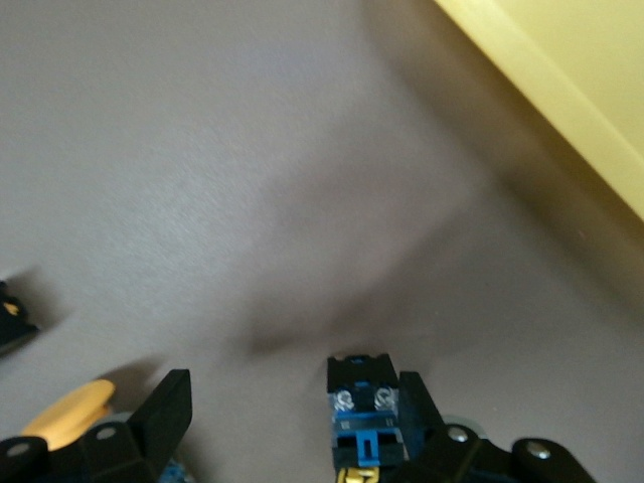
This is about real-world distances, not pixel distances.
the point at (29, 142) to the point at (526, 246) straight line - 23.1 centimeters.
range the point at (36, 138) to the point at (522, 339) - 24.3 centimeters.
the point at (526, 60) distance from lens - 13.5 centimeters.
